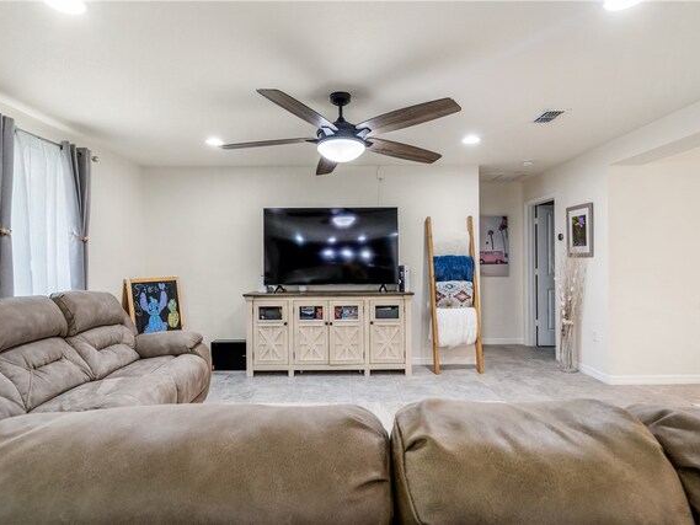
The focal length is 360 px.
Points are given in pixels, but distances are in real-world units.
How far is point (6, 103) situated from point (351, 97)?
2.54 m

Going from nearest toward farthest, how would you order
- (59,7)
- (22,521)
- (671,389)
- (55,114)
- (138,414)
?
(22,521) → (138,414) → (59,7) → (55,114) → (671,389)

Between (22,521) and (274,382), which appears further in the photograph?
(274,382)

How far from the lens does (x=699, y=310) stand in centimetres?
368

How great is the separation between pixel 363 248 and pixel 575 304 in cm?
250

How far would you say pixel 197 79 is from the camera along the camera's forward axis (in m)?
2.31

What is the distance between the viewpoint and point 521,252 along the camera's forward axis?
17.9 ft

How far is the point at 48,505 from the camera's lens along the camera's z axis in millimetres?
490

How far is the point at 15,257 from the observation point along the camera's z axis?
2.67m

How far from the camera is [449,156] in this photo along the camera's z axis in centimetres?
411

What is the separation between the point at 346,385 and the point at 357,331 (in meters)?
0.61

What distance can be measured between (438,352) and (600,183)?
2489mm

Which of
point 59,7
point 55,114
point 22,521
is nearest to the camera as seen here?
point 22,521

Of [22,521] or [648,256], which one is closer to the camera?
[22,521]

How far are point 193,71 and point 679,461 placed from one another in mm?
2672

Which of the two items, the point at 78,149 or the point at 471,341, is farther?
the point at 471,341

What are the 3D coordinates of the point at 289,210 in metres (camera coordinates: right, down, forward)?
(-0.73, -0.62, 4.33)

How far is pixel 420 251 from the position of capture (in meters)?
4.54

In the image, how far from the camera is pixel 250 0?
1.61 m

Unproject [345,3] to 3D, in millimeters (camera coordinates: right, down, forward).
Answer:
(-23, -1177, 1632)

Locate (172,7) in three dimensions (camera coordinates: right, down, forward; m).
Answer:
(-0.82, -1.18, 1.66)

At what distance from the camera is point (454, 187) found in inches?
178

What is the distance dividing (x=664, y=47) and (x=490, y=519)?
8.72 feet
